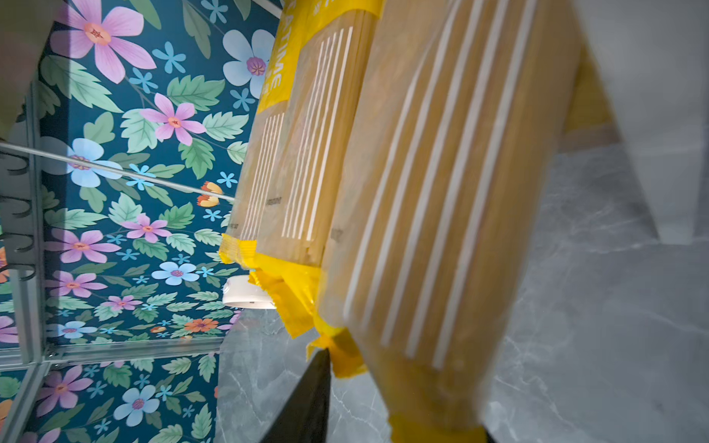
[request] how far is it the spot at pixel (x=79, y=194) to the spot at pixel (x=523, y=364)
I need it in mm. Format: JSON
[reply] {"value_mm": 642}
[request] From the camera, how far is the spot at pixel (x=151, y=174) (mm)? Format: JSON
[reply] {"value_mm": 454}
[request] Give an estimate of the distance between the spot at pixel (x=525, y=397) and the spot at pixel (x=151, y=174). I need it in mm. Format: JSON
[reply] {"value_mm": 573}
